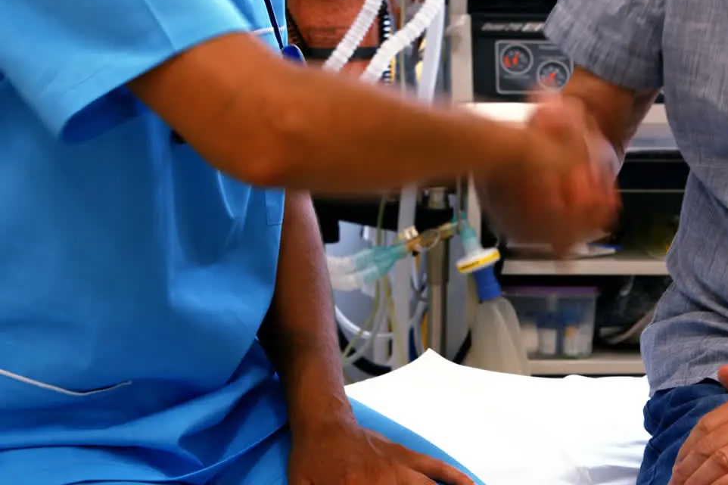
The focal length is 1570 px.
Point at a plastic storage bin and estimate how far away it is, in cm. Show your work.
Location: (555, 319)
Opposite edges: (505, 294), (594, 336)
Span in pixels = sqrt((594 - 505)^2 + (336 - 294)^2) = 98 px
Real span: about 17.0 cm
Depth = focal length * real span / span in pixels = 1570 * 17.0 / 98 = 272.3 cm
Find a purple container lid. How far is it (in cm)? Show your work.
Location: (551, 291)
Opposite edges: (505, 291), (598, 291)
Span in pixels = 598 - 505 = 93 px
Real span: about 16.0 cm
Depth = focal length * real span / span in pixels = 1570 * 16.0 / 93 = 270.1 cm
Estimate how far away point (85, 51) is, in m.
1.283
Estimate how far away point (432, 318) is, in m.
2.686
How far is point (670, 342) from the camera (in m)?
1.766
